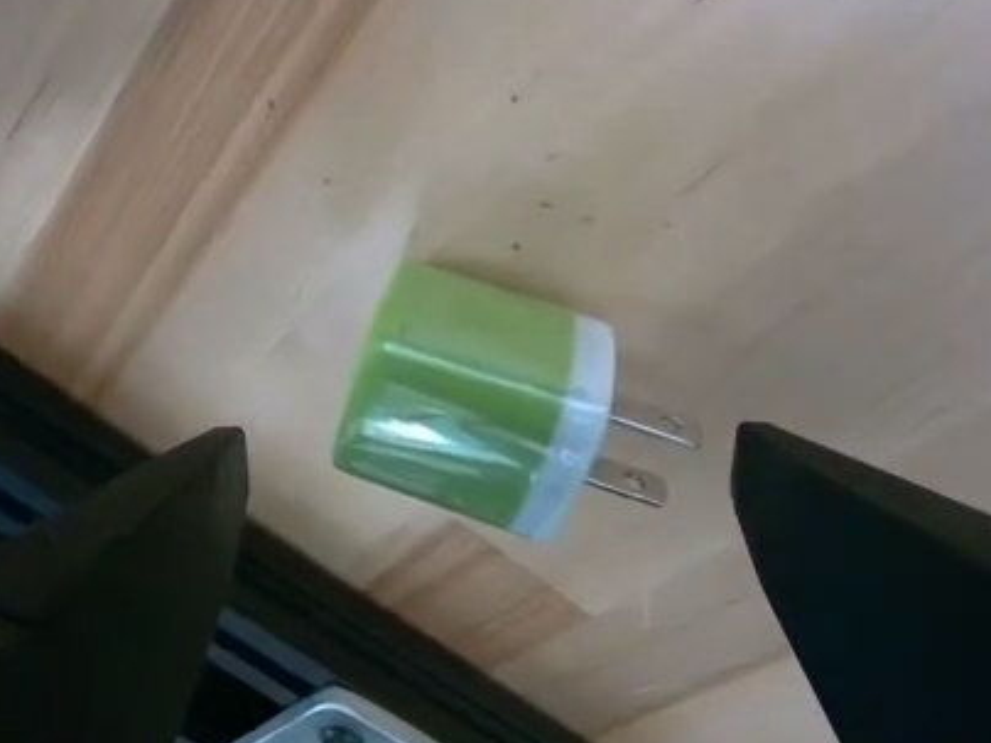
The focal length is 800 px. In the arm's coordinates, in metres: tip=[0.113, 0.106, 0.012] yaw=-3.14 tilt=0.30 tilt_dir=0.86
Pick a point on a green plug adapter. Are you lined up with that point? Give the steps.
Green plug adapter: at (479, 403)
Where the gripper would land: (492, 455)
Error right in the picture ≈ -0.003 m
Error up in the picture ≈ 0.008 m
Picture right, in the arm's axes = (cos(yaw), sin(yaw)) = (cos(-3.14), sin(-3.14)) = (-1.000, -0.002)
Picture up, in the arm's axes = (-sin(yaw), cos(yaw)) = (0.002, -1.000)
Move = error right × picture right + error up × picture up = -0.003 × (-1.000, -0.002) + 0.008 × (0.002, -1.000) = (0.003, -0.008) m
Target = tip + move = (0.113, 0.106) + (0.003, -0.008) = (0.116, 0.098) m
Length of the move = √(0.003² + (-0.008)²) = 0.009 m
Lined up (within 0.02 m)? 0.009 < 0.02, so yes
